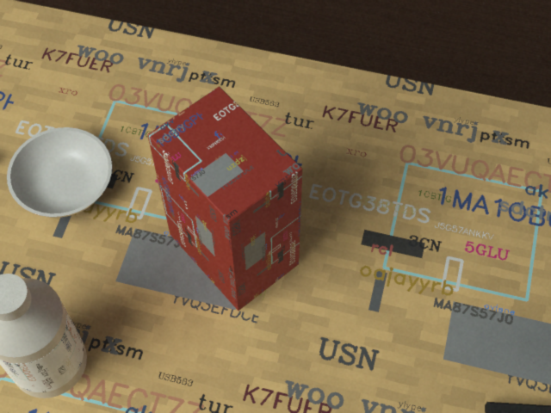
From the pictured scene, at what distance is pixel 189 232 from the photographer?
0.744 metres

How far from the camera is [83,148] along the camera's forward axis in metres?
0.837

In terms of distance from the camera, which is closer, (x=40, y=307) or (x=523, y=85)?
(x=40, y=307)

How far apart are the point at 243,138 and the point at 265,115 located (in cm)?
20.7

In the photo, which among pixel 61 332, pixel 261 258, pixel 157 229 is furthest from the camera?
pixel 157 229

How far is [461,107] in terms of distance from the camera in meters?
0.872

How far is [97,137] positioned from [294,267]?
22.6cm

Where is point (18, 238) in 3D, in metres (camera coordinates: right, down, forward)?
(-0.224, 0.028, 0.807)

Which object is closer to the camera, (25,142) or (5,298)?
(5,298)

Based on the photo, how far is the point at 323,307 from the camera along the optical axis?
0.774 meters

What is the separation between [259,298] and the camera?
77.8cm

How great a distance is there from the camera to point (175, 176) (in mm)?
677

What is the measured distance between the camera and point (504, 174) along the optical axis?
2.744 ft

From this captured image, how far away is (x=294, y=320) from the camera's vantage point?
2.521 feet

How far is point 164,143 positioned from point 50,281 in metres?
0.199

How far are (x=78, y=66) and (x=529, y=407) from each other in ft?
1.700

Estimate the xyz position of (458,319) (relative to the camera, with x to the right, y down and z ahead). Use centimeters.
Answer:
(15.2, 9.4, 76.8)
